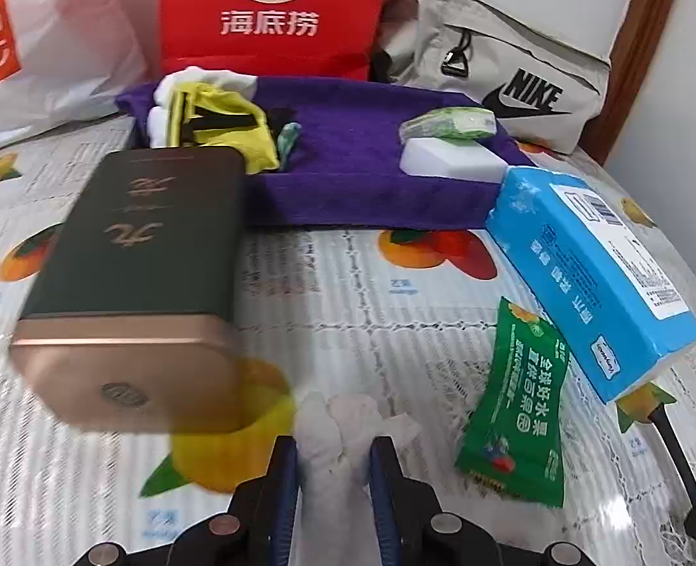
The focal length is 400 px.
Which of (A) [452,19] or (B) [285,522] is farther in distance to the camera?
(A) [452,19]

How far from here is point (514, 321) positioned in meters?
0.222

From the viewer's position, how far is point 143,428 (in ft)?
0.435

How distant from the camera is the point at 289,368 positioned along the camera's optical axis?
17.4 cm

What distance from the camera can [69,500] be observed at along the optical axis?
0.108 metres

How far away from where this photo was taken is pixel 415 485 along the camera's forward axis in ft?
0.290

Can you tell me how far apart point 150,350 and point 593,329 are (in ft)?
0.726

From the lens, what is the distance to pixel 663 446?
17.9cm

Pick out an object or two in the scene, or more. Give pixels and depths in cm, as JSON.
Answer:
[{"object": "green packet", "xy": [518, 403], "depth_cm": 17.9}, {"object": "white wipe", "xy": [349, 436], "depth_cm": 12.0}]

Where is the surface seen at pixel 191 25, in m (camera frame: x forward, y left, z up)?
(0.326, 0.153, 0.273)

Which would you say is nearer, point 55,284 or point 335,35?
point 55,284

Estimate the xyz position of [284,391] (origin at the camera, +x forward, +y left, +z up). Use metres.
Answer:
(0.165, 0.027, -0.046)

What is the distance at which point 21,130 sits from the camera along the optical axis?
276mm

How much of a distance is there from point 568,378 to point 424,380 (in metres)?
0.095

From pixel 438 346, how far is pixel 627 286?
0.382 feet

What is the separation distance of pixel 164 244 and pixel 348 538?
114mm

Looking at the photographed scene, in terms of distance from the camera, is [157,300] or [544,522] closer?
[157,300]

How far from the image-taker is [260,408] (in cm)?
15.7
